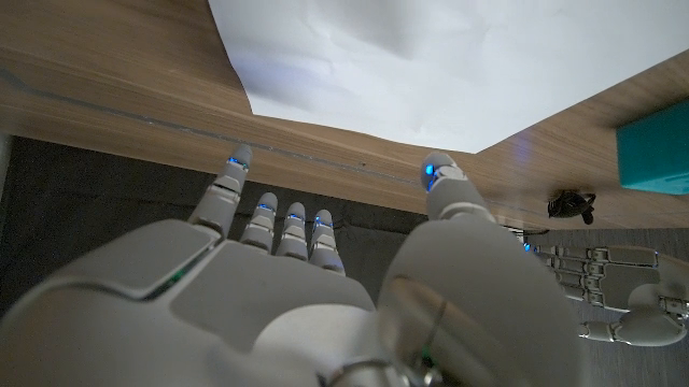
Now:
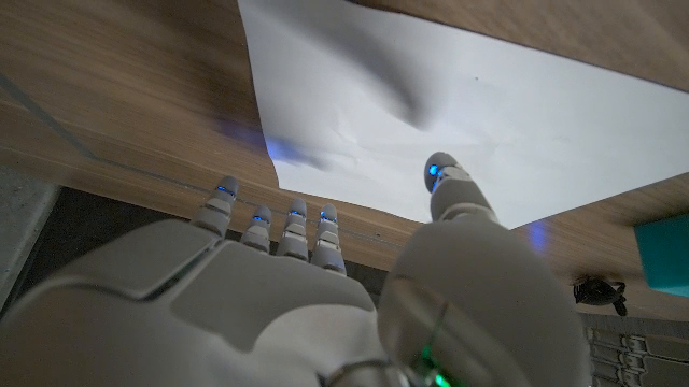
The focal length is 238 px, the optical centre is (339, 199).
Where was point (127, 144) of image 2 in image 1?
[63, 67]
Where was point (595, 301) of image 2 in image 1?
[567, 213]
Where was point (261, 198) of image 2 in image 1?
[233, 129]
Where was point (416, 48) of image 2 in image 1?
out of view
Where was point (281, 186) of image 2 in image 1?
[254, 111]
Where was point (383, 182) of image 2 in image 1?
[365, 95]
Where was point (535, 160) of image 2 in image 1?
[529, 48]
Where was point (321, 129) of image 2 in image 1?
[287, 22]
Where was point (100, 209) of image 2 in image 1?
[63, 160]
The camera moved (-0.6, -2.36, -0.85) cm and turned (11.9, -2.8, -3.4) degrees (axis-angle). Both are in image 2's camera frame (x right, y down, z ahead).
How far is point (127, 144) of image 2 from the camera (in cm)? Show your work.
Same point in image 1: (63, 67)
Lens distortion: small, but non-square pixels can throw off triangulation
Depth ≈ 26.6 cm
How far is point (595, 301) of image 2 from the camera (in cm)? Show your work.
Same point in image 1: (567, 213)
Lens distortion: small, but non-square pixels can throw off triangulation
Depth ≈ 39.7 cm
